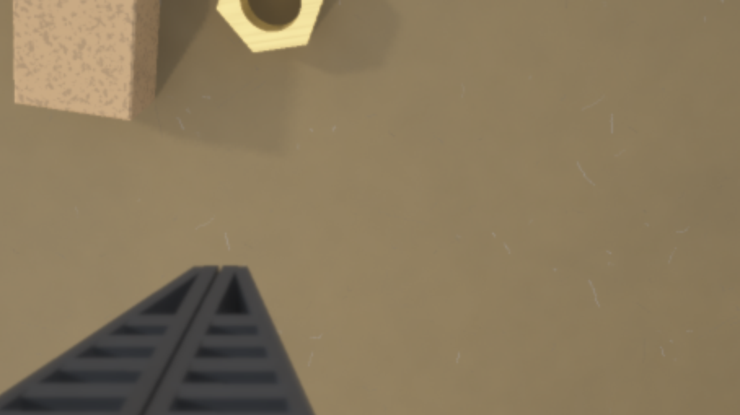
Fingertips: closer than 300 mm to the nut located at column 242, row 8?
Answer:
Yep.
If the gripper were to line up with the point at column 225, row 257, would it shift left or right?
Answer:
Left.
